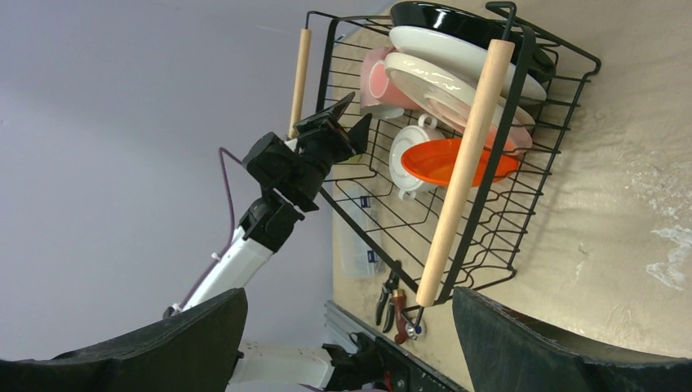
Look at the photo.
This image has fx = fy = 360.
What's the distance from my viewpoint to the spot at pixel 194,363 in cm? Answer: 9.4
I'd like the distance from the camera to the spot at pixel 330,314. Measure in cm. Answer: 100.0
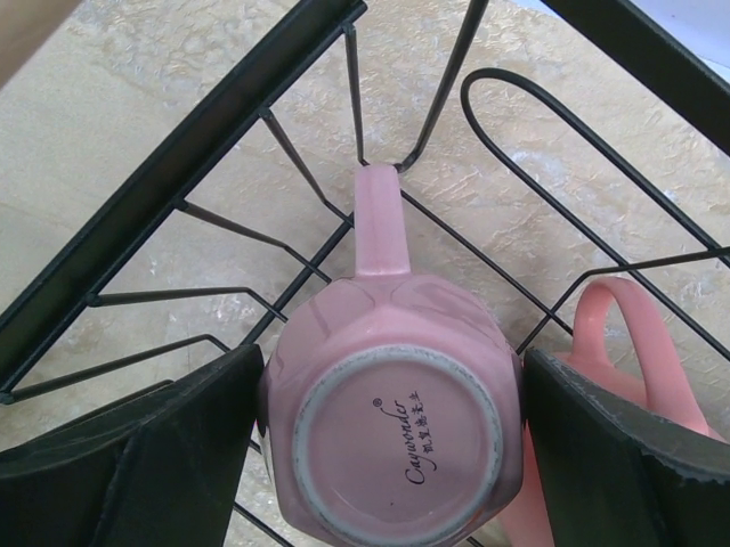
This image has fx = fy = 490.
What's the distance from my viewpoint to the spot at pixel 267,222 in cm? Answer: 25.0
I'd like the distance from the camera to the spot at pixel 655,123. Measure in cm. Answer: 24.7
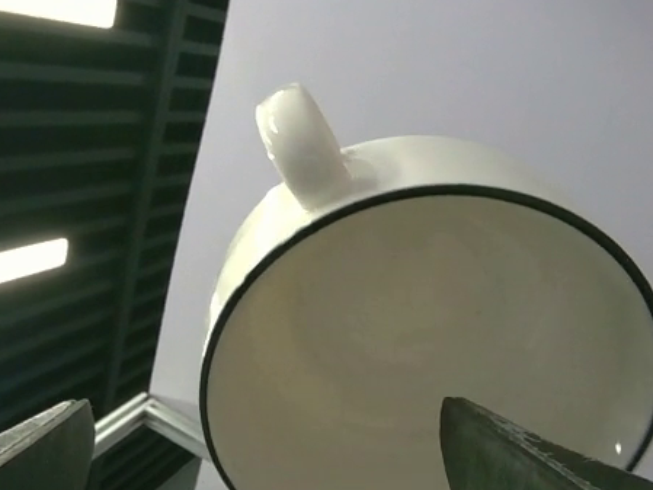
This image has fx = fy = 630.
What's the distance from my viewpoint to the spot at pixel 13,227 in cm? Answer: 184.3
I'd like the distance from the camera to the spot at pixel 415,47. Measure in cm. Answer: 72.6
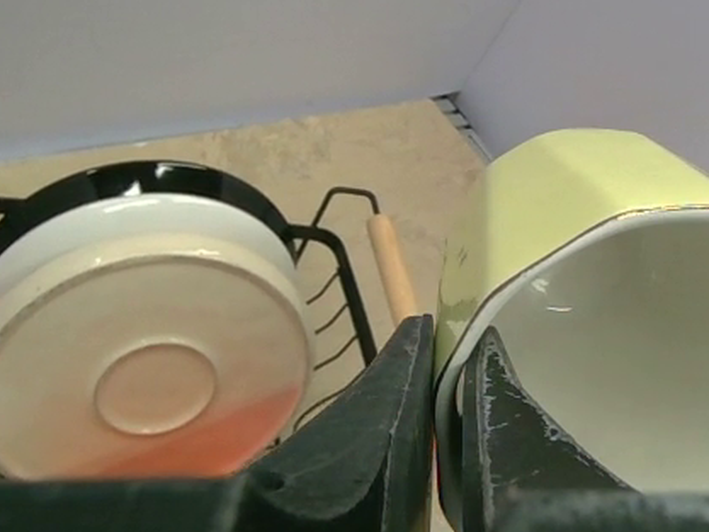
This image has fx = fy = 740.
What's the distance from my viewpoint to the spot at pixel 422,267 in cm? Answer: 79.4
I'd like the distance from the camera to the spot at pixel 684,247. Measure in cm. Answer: 14.8
